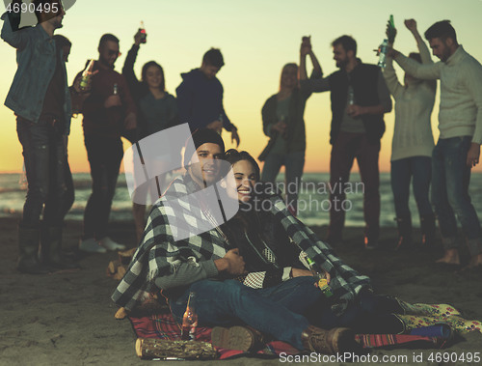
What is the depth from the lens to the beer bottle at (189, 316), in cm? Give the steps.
Opposite edges: (193, 292), (187, 340)
Physical span across the view: about 25.0 cm
Span in the image = sqrt((193 - 187)^2 + (340 - 292)^2) = 48 px
Focal length: about 590 px
Distance from the camera = focal length * physical span / span in the image = 590 * 25.0 / 48 = 307.3 cm
